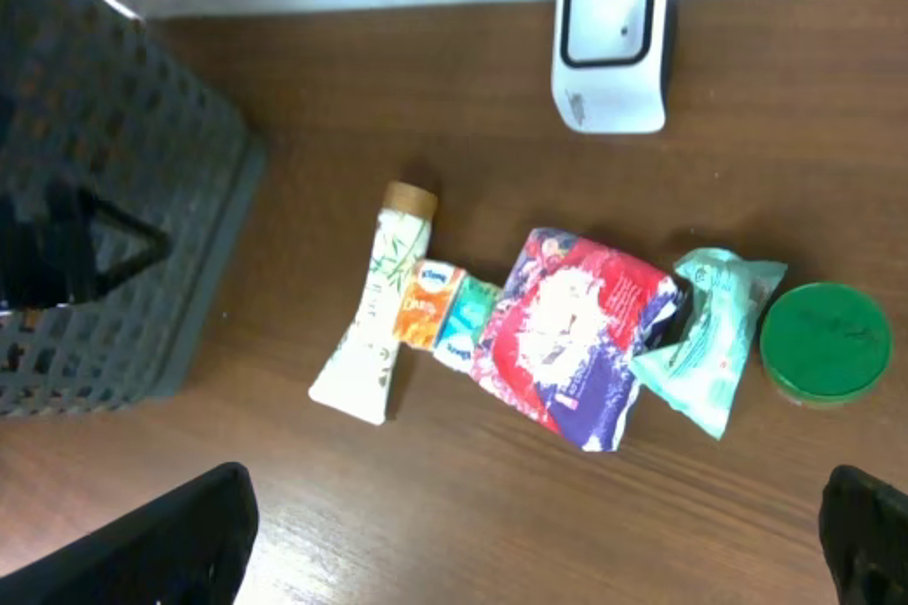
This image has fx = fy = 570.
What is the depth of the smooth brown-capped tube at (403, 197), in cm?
50.7
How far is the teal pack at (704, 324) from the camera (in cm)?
39.3
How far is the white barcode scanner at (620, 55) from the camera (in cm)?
45.1
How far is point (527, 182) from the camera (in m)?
0.52
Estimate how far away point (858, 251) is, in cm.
39.8
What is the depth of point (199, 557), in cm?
8.1
